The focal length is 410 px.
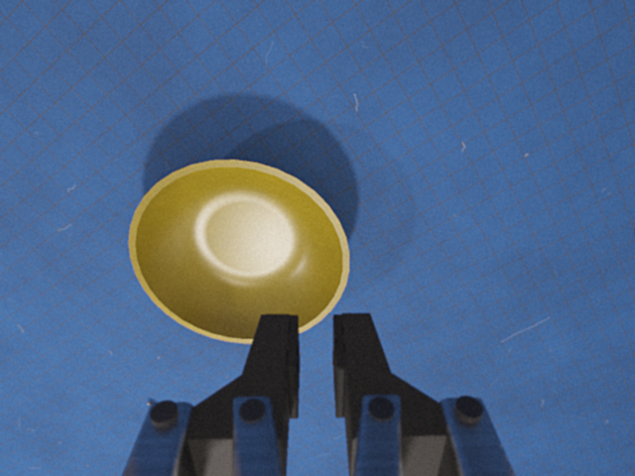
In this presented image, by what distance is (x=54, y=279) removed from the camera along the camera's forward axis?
0.232 meters

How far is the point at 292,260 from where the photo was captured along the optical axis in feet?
0.715

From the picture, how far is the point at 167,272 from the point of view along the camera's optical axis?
0.208m

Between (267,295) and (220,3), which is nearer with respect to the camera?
(220,3)

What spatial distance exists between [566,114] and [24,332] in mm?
318

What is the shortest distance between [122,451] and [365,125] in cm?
30.3

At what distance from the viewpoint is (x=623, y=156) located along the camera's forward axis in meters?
0.190

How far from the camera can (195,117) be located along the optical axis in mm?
184

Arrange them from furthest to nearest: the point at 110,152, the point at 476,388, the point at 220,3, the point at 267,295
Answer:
1. the point at 476,388
2. the point at 267,295
3. the point at 110,152
4. the point at 220,3

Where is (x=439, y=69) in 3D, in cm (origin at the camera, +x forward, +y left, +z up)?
(17.3, -5.1, 7.0)

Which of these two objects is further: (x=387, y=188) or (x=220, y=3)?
(x=387, y=188)

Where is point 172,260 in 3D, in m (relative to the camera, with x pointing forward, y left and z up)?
(0.209, 0.073, -0.011)

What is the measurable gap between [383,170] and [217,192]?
0.080 metres

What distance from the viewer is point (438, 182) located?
199 millimetres

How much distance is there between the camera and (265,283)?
0.225 m

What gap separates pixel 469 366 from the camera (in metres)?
0.263

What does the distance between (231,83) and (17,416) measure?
0.949 ft
